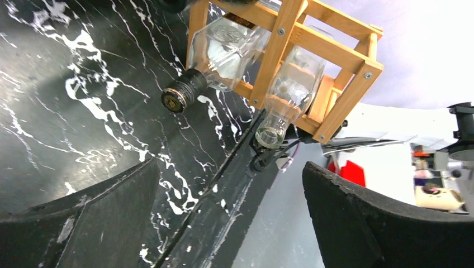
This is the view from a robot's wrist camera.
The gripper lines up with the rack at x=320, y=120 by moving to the right.
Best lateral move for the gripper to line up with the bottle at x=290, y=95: right.
